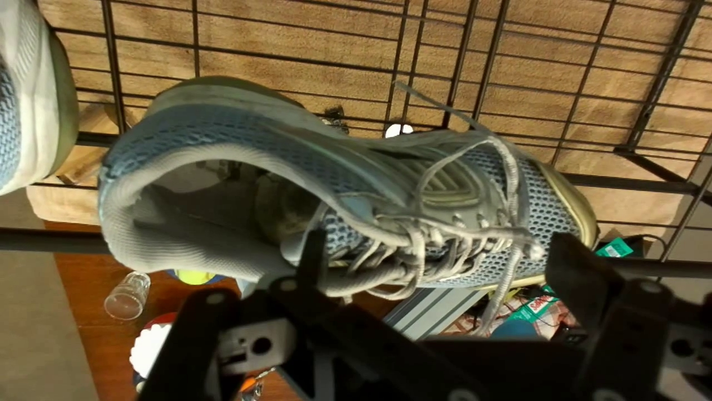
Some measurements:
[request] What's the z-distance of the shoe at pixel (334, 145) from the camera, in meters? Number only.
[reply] 0.179
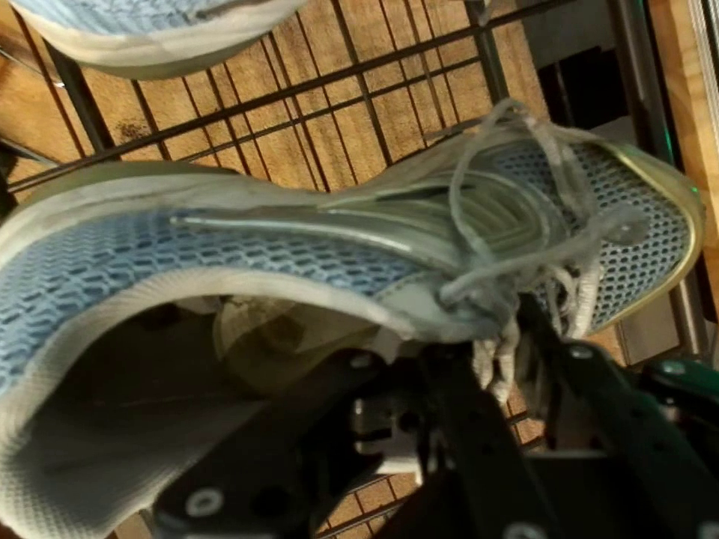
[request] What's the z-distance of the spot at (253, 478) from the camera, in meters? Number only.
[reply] 0.088
